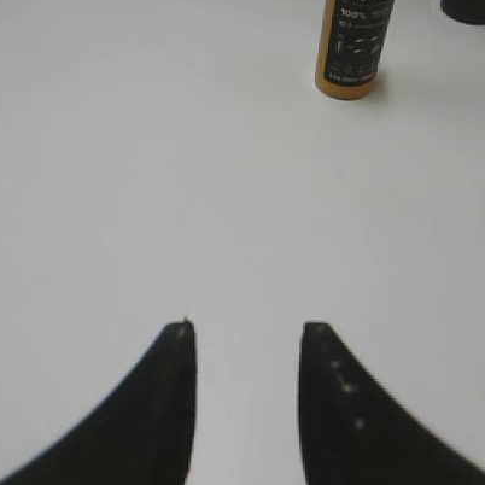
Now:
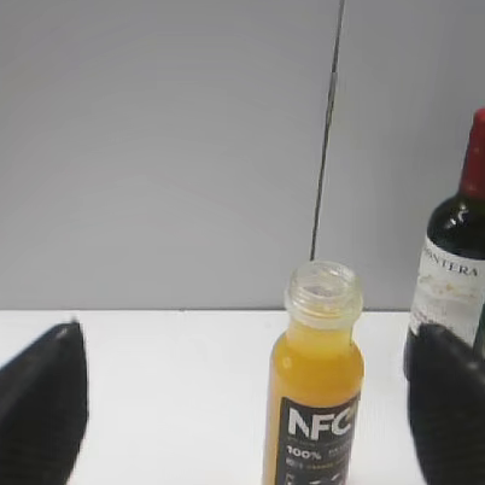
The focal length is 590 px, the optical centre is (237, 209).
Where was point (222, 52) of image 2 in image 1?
out of view
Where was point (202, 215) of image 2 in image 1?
out of view
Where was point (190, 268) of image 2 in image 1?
out of view
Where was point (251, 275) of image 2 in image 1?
out of view
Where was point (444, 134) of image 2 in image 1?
out of view
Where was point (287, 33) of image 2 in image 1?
out of view
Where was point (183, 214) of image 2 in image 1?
out of view
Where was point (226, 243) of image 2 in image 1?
out of view
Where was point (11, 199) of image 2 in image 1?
out of view
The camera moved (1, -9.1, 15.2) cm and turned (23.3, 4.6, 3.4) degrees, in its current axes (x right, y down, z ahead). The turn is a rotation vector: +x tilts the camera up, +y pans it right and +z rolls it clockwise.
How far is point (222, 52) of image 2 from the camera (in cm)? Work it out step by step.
In image 1: out of view, so can't triangulate
Estimated depth ~ 46.6 cm
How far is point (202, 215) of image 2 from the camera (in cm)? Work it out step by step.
In image 1: out of view, so can't triangulate
Estimated depth ~ 53.2 cm
